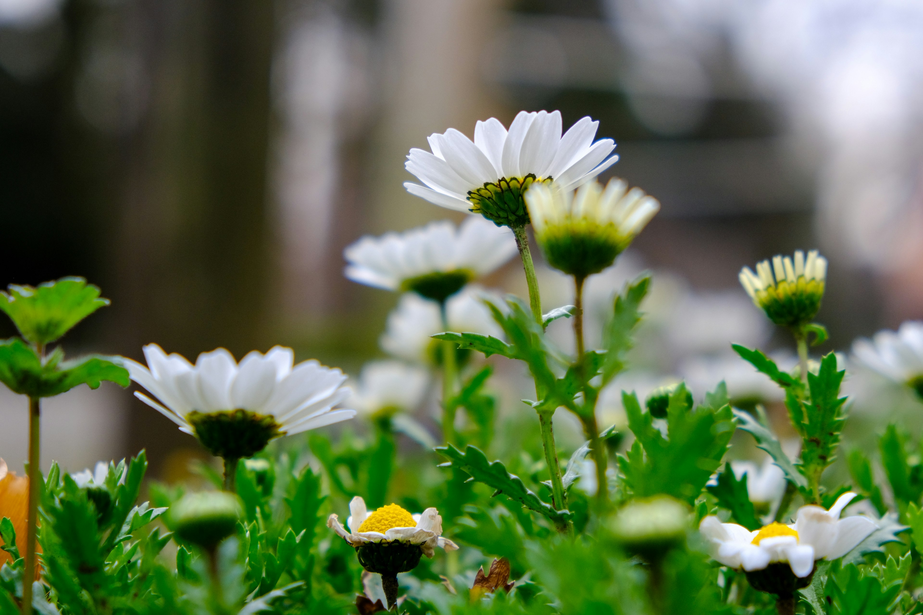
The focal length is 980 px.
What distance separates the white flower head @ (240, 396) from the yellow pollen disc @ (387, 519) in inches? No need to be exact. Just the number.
1
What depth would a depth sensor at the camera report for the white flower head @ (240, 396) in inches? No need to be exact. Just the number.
6
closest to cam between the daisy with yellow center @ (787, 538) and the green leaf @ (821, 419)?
daisy with yellow center
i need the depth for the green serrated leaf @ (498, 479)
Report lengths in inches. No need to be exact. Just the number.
5
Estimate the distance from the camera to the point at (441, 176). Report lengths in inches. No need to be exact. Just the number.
6
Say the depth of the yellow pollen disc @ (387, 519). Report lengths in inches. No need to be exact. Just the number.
6
